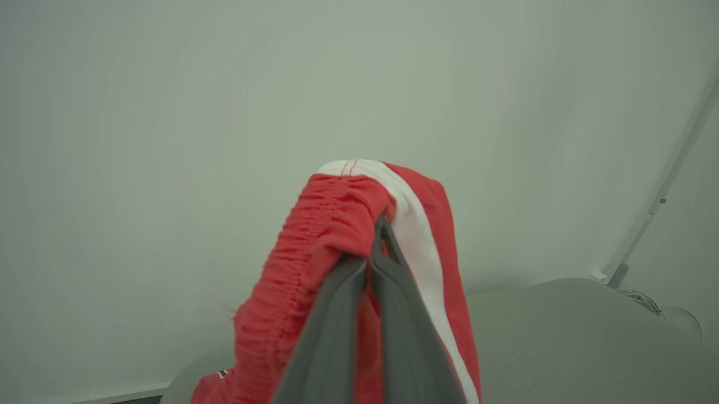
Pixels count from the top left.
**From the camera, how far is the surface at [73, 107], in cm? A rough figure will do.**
33 centimetres from the camera.

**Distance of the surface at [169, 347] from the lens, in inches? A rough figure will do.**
I'd estimate 20 inches.

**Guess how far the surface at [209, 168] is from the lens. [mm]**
Around 432 millimetres.

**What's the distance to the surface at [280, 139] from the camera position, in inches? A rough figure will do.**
Maybe 17 inches.

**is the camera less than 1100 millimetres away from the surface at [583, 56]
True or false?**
True.

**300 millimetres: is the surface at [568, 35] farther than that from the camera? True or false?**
True.

